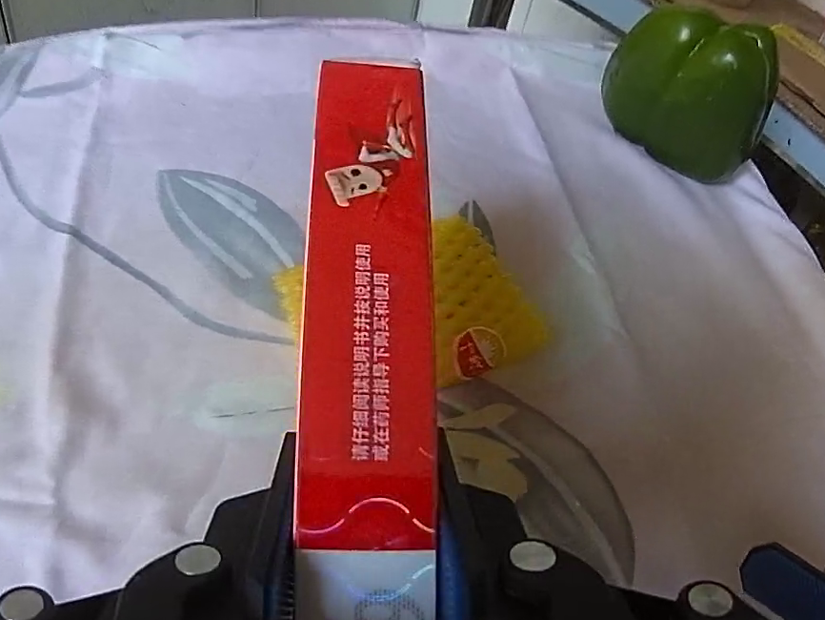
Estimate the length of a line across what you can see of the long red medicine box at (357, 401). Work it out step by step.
Real size ≈ 2.3 cm
Endpoints: (298, 401), (434, 403)
Size in the image = √((434 − 298)² + (403 − 401)²) = 136 px
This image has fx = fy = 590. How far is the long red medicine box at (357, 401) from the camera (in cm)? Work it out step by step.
Depth = focal length × real size / size in the image = 590 × 2.3 / 136 = 10.0 cm
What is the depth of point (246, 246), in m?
0.206
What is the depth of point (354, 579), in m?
0.087
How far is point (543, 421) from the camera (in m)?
0.182
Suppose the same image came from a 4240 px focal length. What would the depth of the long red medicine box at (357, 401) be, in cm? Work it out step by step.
Depth = focal length × real size / size in the image = 4240 × 2.3 / 136 = 71.7 cm
